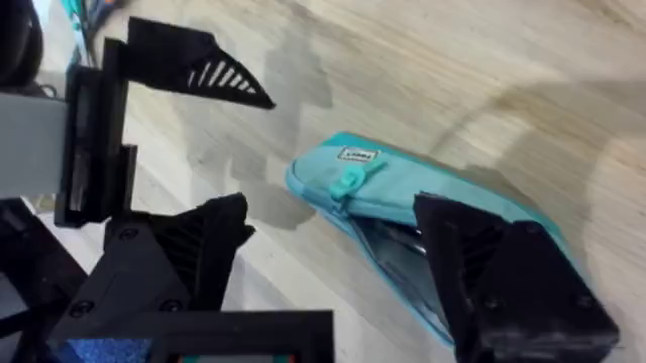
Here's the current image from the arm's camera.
Is the distance from the camera to point (153, 341) greater than the distance to point (312, 253)? Yes or no? no
Is the distance from the camera to point (315, 294) greater than the distance to point (192, 224)? Yes or no? yes
Is the distance from the camera to point (431, 282) greater than the distance to point (55, 262)? Yes or no? no
i need the depth for point (254, 47) 40.0cm
How far would I have to move to get from point (431, 282) to point (192, 224) in a straight line? 17.8cm
Quick check: how far is point (55, 262) from point (153, 341)? 278.5cm
